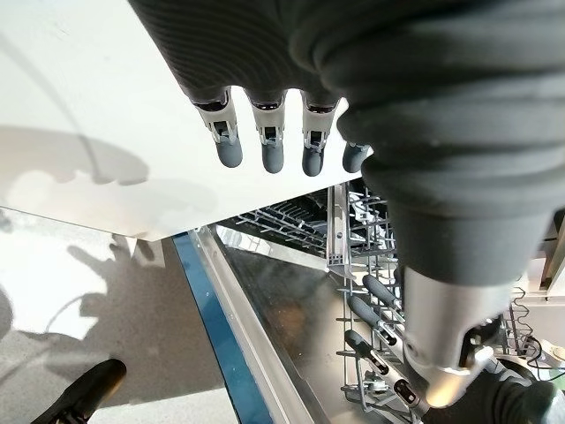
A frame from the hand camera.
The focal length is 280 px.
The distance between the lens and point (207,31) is 7 cm.
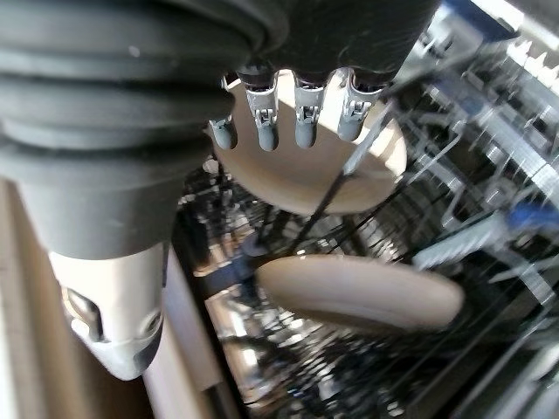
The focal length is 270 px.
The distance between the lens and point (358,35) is 7 cm.
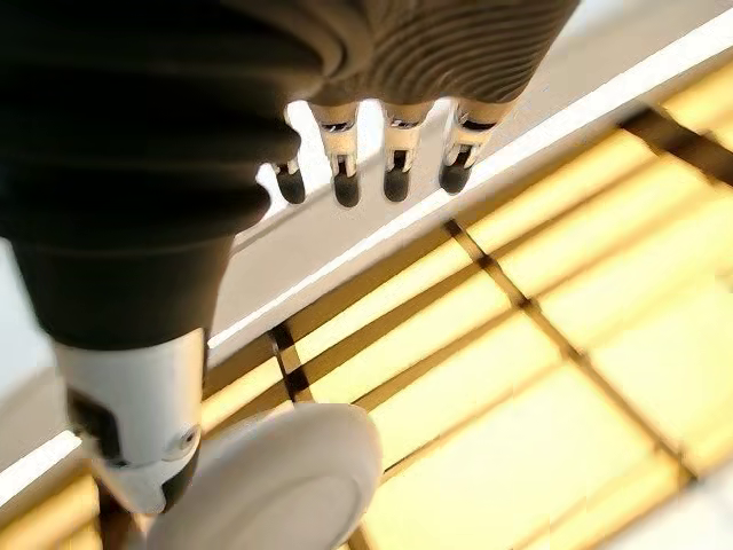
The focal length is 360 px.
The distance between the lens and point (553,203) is 102 cm.
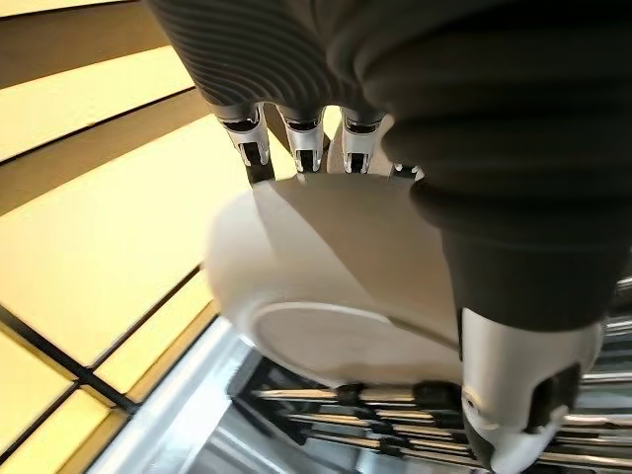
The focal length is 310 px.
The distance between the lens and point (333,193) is 11 cm.
